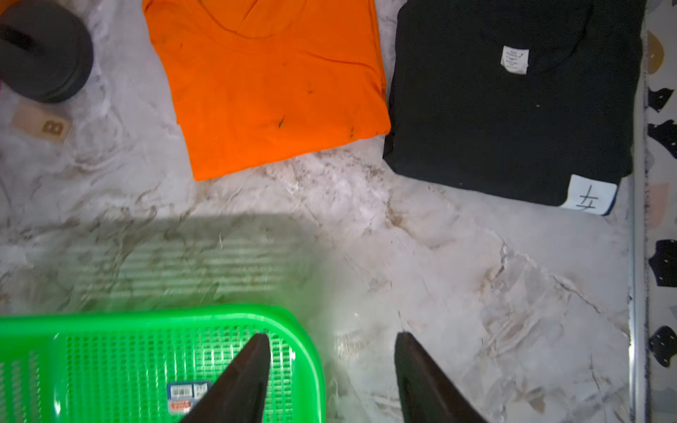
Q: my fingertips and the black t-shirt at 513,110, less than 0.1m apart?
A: no
